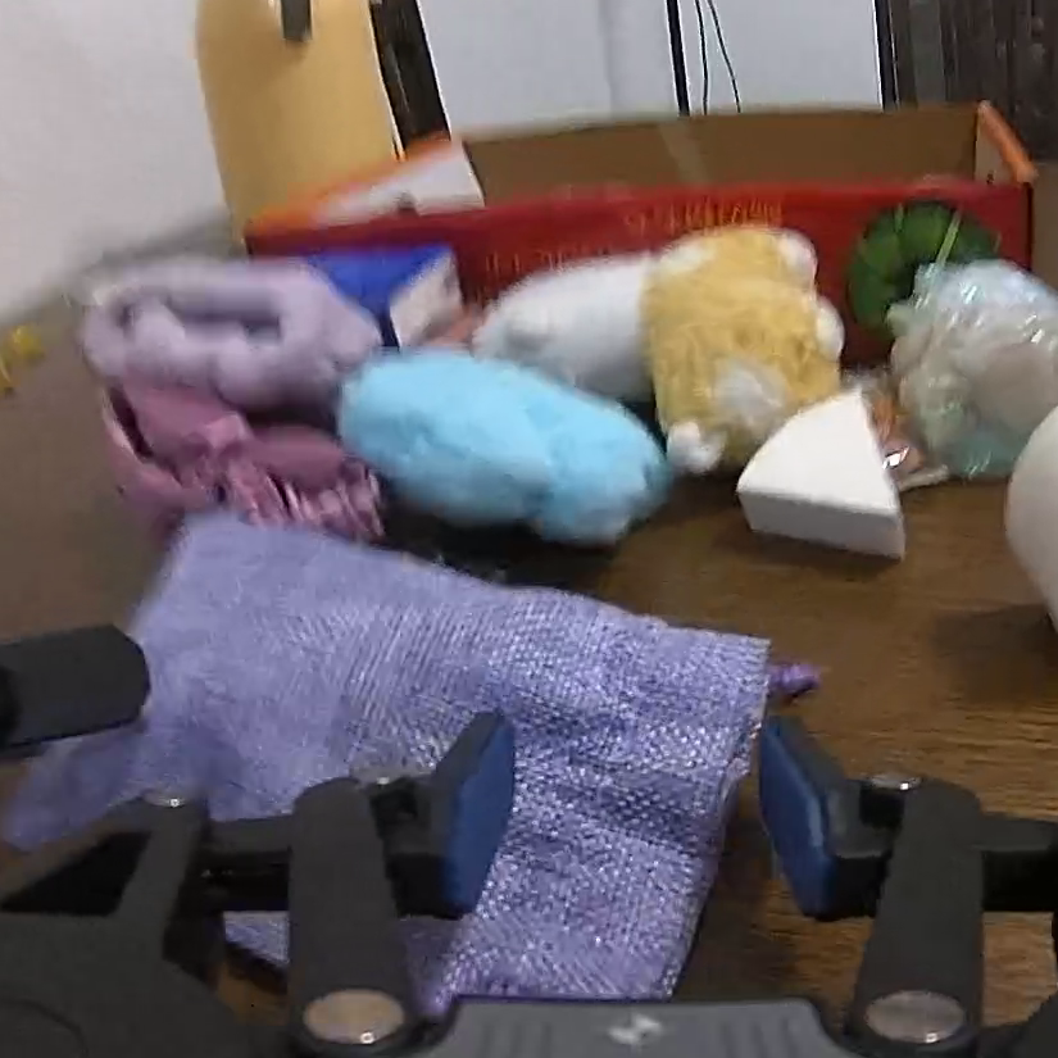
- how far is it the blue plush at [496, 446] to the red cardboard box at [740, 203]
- Roughly 5.9 inches.
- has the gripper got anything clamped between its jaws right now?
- No, the jaws are apart and not clamped on anything.
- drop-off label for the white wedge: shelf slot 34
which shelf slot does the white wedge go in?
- slot 34
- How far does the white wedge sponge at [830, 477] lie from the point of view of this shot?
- Roughly 9.1 inches.
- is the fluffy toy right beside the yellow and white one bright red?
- No, it's light blue.
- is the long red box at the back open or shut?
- It's open at the top.
